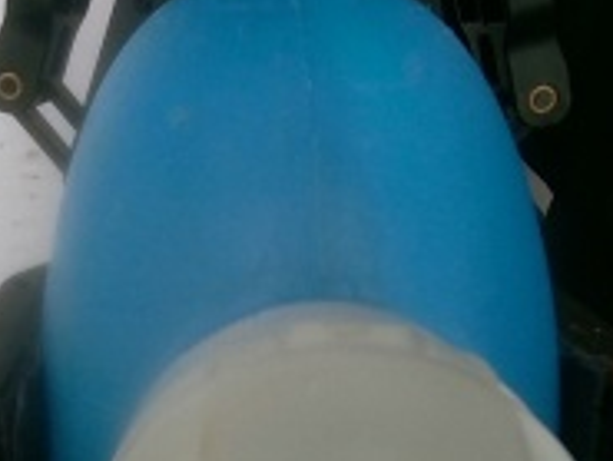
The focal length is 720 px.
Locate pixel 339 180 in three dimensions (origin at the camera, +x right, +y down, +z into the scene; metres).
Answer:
(0.002, -0.004, 0.056)

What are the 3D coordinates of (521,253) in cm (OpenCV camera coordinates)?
(1.9, 0.2, 6.7)

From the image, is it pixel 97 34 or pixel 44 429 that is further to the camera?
pixel 97 34

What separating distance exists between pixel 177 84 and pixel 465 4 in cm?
9.9

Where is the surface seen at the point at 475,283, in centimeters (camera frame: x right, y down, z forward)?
(1.3, 0.4, 6.1)

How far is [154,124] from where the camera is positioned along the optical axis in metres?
0.06

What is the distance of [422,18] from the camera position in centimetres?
7.0

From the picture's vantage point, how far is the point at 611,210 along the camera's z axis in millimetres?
455

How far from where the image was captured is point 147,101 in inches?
2.40

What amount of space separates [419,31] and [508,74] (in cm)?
7.6

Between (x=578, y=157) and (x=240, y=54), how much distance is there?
0.45 metres

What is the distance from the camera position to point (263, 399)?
48 mm

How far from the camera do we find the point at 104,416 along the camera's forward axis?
0.06m

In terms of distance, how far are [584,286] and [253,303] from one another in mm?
454

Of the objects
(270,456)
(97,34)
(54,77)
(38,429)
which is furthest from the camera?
(97,34)

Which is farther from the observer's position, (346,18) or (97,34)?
(97,34)

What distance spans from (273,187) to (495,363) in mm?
24

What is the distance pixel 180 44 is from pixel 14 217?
0.29 metres

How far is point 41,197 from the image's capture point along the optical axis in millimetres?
328

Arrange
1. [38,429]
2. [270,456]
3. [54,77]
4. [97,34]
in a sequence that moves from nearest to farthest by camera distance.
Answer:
[270,456]
[38,429]
[54,77]
[97,34]

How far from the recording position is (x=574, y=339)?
3.21 inches

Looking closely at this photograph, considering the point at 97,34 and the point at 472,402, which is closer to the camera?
the point at 472,402

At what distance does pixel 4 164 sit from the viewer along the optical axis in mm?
325
